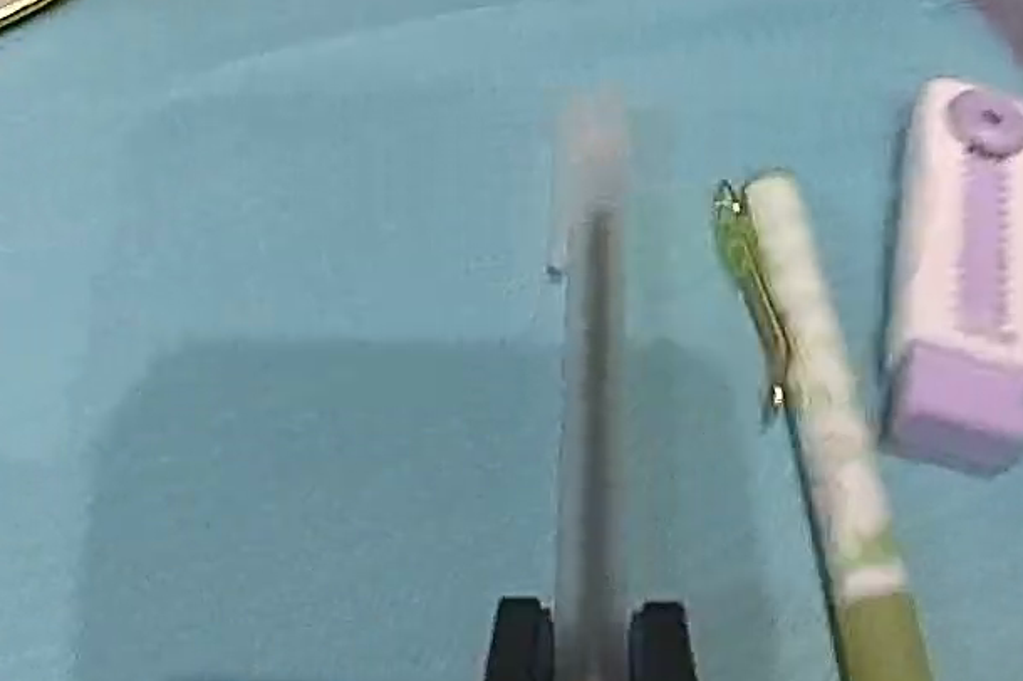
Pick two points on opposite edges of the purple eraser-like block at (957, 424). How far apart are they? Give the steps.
True size ~ 1.6 cm
Opposite edges: (949, 466), (971, 357)
Apparent size = sqrt((971 - 949)**2 + (466 - 357)**2) = 111 px
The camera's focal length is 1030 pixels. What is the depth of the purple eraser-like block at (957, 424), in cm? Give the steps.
Depth = focal length * true size / apparent size = 1030 * 1.6 / 111 = 14.8 cm
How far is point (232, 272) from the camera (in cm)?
15.6
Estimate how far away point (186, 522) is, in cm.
13.3
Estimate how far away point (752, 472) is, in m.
0.15
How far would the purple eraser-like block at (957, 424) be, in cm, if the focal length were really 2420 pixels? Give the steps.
Depth = focal length * true size / apparent size = 2420 * 1.6 / 111 = 34.9 cm
